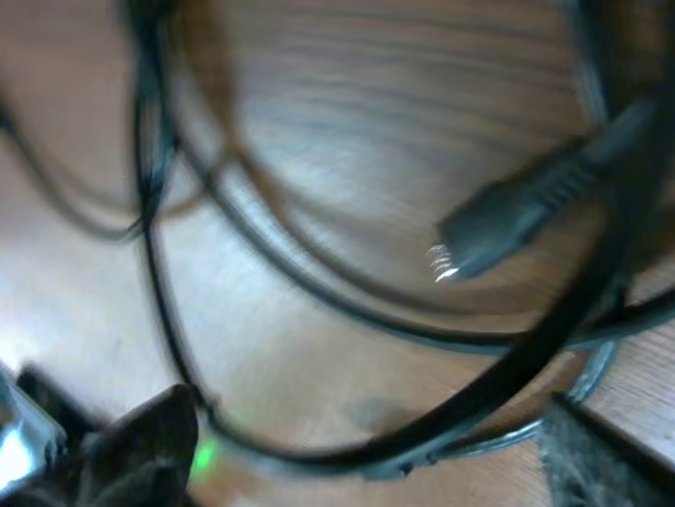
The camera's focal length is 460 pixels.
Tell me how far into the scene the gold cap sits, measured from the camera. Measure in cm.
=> Gold cap not visible
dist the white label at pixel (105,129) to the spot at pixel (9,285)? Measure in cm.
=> Not in frame
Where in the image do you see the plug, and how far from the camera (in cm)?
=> (502,218), 10.7 centimeters
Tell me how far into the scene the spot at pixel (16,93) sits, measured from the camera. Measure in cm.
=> 22.7
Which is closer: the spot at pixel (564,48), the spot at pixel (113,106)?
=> spot at pixel (564,48)
